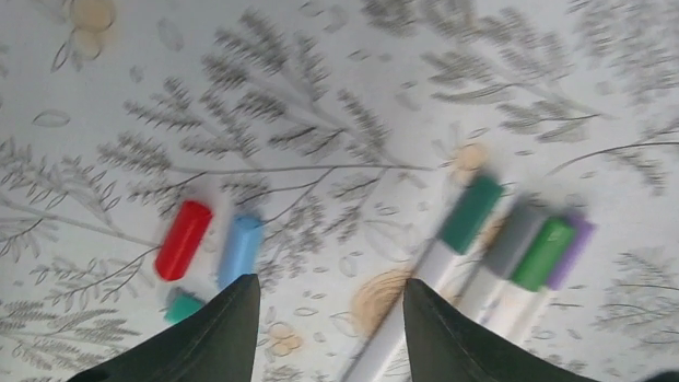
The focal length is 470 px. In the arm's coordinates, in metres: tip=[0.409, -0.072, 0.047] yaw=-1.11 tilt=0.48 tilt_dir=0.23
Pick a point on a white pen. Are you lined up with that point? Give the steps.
White pen: pixel (436, 266)
Spot straight below the gripper: (323, 233)
Offset right in the picture ≈ 0.046 m
Offset up in the picture ≈ -0.015 m
Picture right, in the arm's axes = (cos(yaw), sin(yaw)) = (cos(-1.11), sin(-1.11)) = (0.445, -0.896)
Picture up, in the arm's axes = (-sin(yaw), cos(yaw)) = (0.896, 0.445)
Move = offset right × picture right + offset up × picture up = 0.046 × (0.445, -0.896) + (-0.015) × (0.896, 0.445) = (0.007, -0.048) m
Target = tip + move = (0.409, -0.072) + (0.007, -0.048) = (0.416, -0.120) m
Distance to move = √(0.007² + (-0.048)²) = 0.049 m
Lined up (within 0.02 m)? 0.049 ≥ 0.02, so no
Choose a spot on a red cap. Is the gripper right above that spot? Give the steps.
Red cap: pixel (192, 221)
Spot straight below the gripper: (323, 233)
Offset right in the picture ≈ -0.049 m
Offset up in the picture ≈ 0.010 m
Picture right, in the arm's axes = (cos(yaw), sin(yaw)) = (cos(-1.11), sin(-1.11)) = (0.445, -0.896)
Picture up, in the arm's axes = (-sin(yaw), cos(yaw)) = (0.896, 0.445)
Move = offset right × picture right + offset up × picture up = -0.049 × (0.445, -0.896) + 0.010 × (0.896, 0.445) = (-0.013, 0.048) m
Target = tip + move = (0.409, -0.072) + (-0.013, 0.048) = (0.396, -0.024) m
Distance to move = √((-0.013)² + 0.048²) = 0.050 m
Lined up (within 0.02 m)? 0.050 ≥ 0.02, so no
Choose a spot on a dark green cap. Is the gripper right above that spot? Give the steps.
Dark green cap: pixel (555, 235)
Spot straight below the gripper: (323, 233)
Offset right in the picture ≈ 0.090 m
Offset up in the picture ≈ 0.000 m
Picture right, in the arm's axes = (cos(yaw), sin(yaw)) = (cos(-1.11), sin(-1.11)) = (0.445, -0.896)
Picture up, in the arm's axes = (-sin(yaw), cos(yaw)) = (0.896, 0.445)
Move = offset right × picture right + offset up × picture up = 0.090 × (0.445, -0.896) + 0.000 × (0.896, 0.445) = (0.040, -0.081) m
Target = tip + move = (0.409, -0.072) + (0.040, -0.081) = (0.449, -0.153) m
Distance to move = √(0.040² + (-0.081)²) = 0.090 m
Lined up (within 0.02 m)? 0.090 ≥ 0.02, so no
